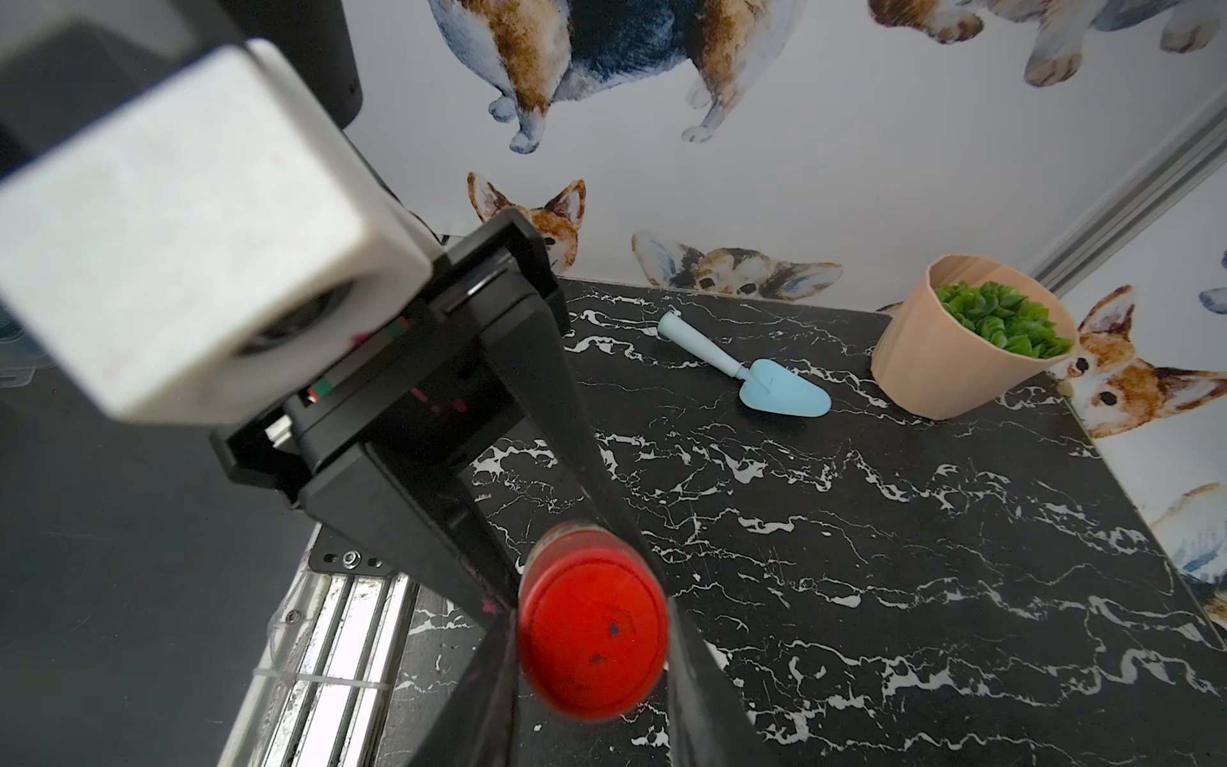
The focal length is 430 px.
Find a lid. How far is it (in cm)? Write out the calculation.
Location: (590, 637)
Endpoints: (518, 617), (668, 626)
Span in pixels = √((668 − 518)² + (626 − 617)²) = 150 px
Physical span ≈ 3.0 cm
Distance from the camera = focal length × physical span / span in pixels = 430 × 3.0 / 150 = 8.6 cm
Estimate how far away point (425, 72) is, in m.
0.43
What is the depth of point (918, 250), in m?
0.54
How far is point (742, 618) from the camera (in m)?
0.35
